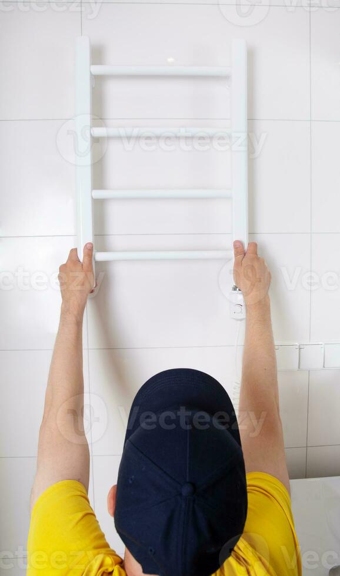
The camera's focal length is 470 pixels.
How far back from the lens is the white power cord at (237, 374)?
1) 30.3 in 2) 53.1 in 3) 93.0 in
2)
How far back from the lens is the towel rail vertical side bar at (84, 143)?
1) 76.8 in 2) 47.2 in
2)
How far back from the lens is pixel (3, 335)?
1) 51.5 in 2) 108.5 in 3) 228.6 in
1)
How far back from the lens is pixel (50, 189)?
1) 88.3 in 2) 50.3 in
2)
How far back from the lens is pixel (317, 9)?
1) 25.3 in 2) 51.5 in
2)
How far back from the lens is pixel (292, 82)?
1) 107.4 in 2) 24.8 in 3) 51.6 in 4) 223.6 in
3)
